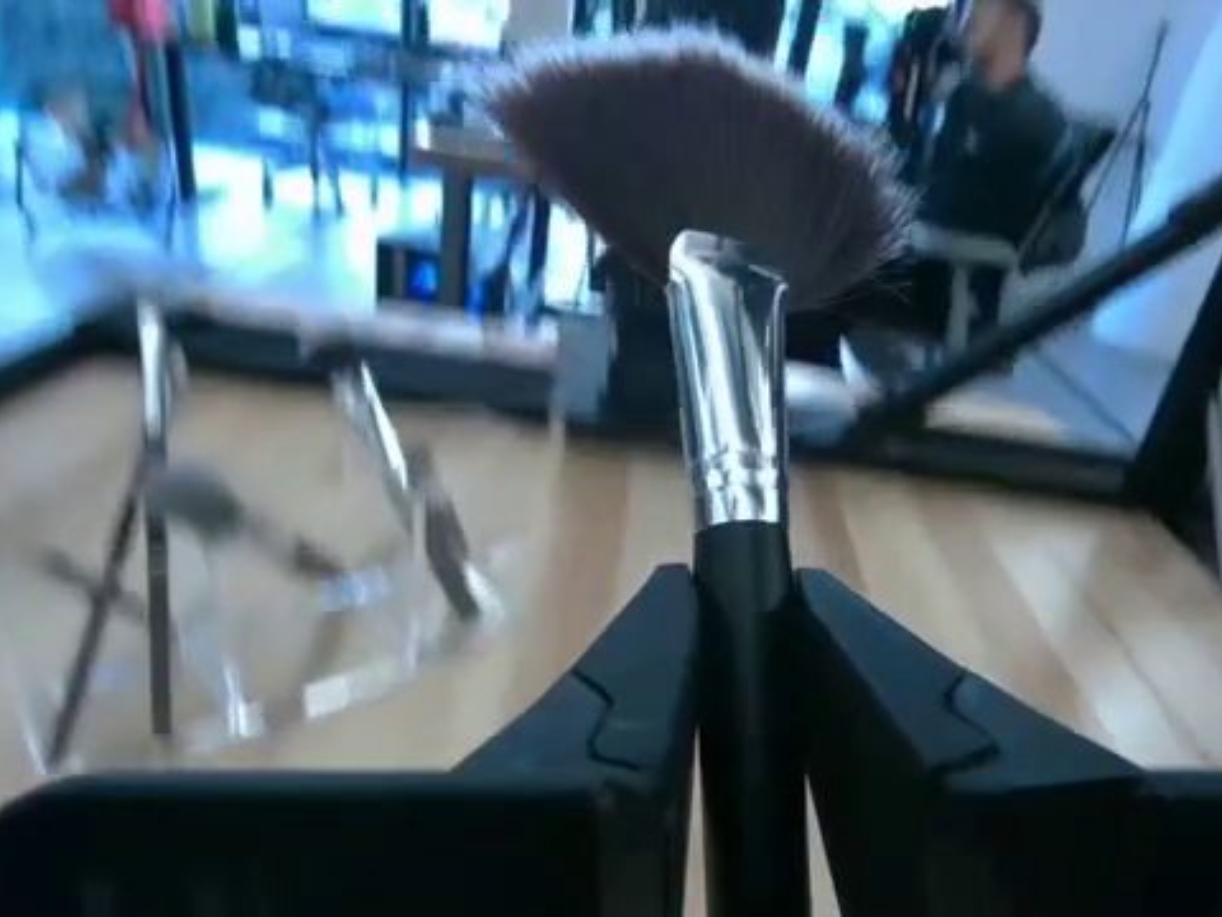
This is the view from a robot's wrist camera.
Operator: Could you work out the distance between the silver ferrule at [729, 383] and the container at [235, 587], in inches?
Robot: 13 inches
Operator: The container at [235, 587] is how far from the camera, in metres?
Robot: 0.36 metres
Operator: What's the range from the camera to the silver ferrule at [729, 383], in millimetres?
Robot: 110 millimetres
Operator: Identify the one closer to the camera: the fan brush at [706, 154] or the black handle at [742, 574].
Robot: The black handle
